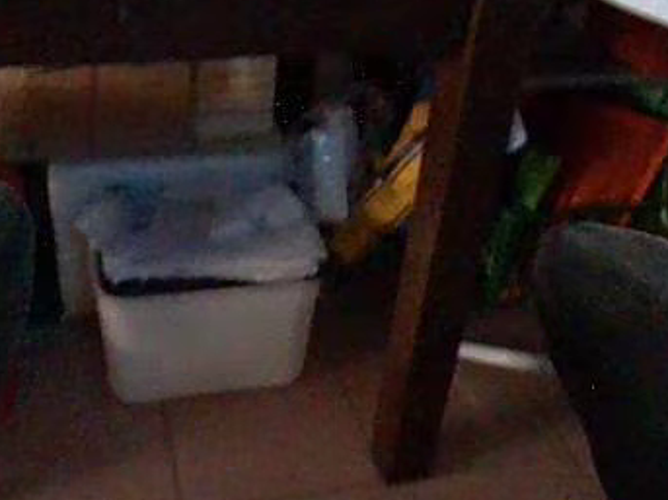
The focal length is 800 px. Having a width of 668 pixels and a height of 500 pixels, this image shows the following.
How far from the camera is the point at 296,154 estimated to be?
1.188m

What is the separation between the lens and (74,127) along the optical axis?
107.8 cm

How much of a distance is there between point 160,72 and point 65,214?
0.850ft

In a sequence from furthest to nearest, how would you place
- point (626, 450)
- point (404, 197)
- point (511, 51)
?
point (404, 197), point (511, 51), point (626, 450)

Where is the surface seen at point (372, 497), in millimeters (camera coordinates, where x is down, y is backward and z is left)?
(325, -1082, -49)

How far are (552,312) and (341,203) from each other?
107.9 centimetres

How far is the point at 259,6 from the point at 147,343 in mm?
600

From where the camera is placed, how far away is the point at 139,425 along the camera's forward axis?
1.132 metres

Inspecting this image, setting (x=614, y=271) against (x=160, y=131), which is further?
(x=160, y=131)

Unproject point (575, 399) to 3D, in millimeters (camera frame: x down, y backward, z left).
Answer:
(17, -98, -28)

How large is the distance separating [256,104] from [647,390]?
113.9cm

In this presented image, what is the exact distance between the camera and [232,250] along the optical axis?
1052mm

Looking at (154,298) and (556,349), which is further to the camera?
(154,298)

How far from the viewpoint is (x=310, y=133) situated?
116.2 cm

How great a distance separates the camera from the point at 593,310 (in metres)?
0.094

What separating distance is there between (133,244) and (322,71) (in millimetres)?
430

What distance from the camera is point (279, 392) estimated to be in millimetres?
1222

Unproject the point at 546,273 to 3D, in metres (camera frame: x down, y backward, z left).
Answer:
(0.003, -0.106, -0.027)

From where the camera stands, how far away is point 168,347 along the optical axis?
3.597 feet

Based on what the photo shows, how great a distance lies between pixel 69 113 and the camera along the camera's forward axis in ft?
3.488

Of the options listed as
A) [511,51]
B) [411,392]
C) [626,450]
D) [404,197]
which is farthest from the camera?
[404,197]

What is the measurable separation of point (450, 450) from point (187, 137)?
58.9 cm

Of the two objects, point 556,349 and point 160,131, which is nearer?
point 556,349
